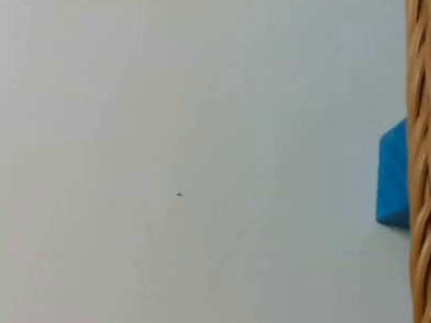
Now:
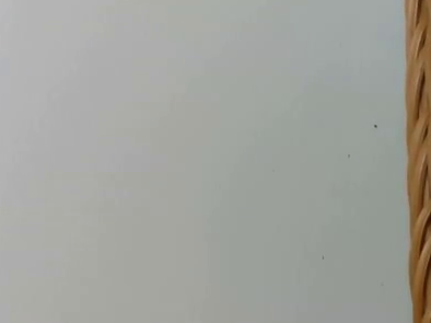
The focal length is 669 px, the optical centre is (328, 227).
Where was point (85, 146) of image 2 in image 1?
out of view
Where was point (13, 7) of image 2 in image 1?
out of view
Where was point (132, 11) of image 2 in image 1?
out of view
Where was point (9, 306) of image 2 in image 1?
out of view
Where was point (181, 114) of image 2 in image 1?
out of view
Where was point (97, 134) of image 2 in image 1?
out of view
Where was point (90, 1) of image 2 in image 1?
out of view
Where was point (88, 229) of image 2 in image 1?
out of view
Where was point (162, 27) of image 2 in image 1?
out of view
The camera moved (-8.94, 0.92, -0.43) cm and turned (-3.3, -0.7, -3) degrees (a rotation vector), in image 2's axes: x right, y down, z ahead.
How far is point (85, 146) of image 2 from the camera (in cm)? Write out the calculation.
Match in image 1: out of view, so can't triangulate
Depth by eye ≈ 27.9 cm
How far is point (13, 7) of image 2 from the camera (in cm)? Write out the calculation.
Match in image 1: out of view, so can't triangulate
Depth by eye ≈ 27.7 cm
